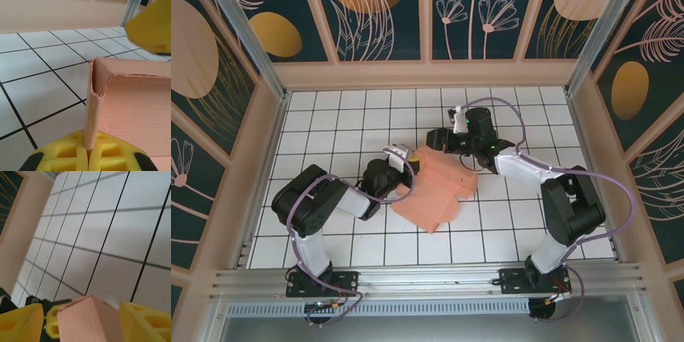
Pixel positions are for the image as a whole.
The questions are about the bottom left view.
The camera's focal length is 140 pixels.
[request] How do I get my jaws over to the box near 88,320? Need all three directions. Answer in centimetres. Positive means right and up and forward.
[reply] (0.6, -2.3, 1.1)
